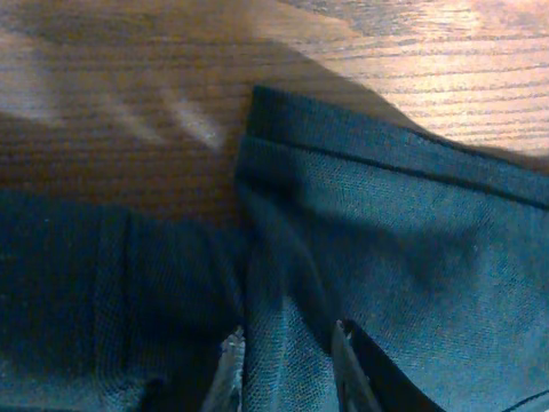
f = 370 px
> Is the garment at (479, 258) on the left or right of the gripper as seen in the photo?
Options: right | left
right
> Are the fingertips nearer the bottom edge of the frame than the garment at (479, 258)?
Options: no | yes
yes
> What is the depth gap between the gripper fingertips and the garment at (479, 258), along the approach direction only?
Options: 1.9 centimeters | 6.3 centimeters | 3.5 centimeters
3.5 centimeters
